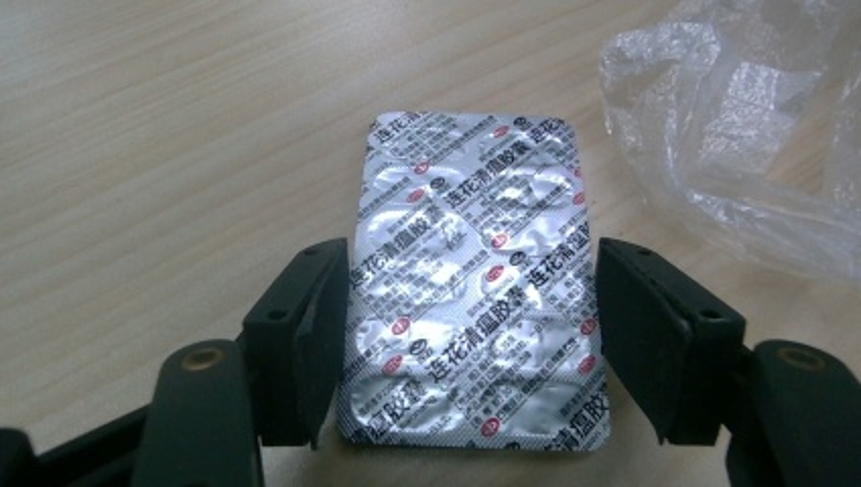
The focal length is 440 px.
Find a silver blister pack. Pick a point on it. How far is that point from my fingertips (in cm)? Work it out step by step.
Where the fingertips would meet: pixel (468, 272), depth ~ 11.4 cm
Silver blister pack: pixel (478, 279), depth ~ 9.0 cm
Ahead = object depth - fingertip depth = 9.0 - 11.4 = -2.4 cm
Right of the fingertips ~ 0.0 cm
Down from the fingertips ~ 0.0 cm
Total distance = sqrt(ahead**2 + right**2 + down**2) = sqrt((-2.4)**2 + 0.0**2 + 0.0**2) = 2.4 cm
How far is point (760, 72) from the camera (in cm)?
10.8
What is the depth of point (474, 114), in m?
0.122
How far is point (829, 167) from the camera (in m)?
0.117
